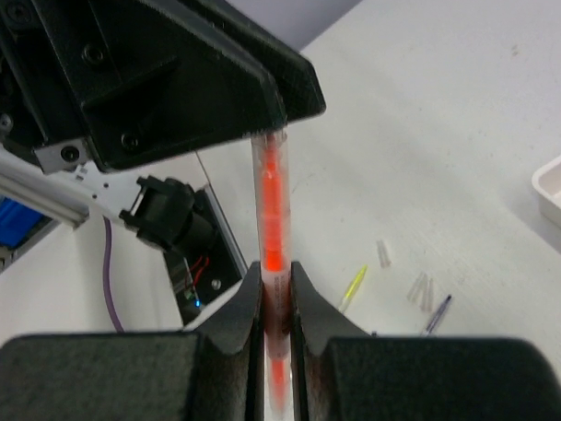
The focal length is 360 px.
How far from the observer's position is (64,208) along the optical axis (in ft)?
2.39

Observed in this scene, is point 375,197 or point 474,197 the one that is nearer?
point 474,197

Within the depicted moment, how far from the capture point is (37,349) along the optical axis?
33mm

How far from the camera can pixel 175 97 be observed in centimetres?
10.6

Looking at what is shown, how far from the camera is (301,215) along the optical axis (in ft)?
1.67

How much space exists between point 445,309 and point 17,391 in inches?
15.69

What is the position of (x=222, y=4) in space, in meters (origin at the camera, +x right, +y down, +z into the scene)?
(-0.016, -0.058, 0.102)

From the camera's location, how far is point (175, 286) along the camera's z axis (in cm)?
55.4

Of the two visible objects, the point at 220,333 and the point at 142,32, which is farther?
the point at 142,32

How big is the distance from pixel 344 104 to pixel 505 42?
0.23 metres

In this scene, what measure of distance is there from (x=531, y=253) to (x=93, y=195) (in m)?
0.47

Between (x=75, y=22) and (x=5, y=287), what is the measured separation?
88.3 cm

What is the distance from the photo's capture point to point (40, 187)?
2.251 feet

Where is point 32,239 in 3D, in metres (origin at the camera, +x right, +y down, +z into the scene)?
(-0.595, 0.071, 0.863)

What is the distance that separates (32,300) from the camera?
714 millimetres

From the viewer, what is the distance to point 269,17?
656 mm

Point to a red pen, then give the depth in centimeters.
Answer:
(271,195), 10.3 centimeters

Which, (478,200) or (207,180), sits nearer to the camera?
(478,200)
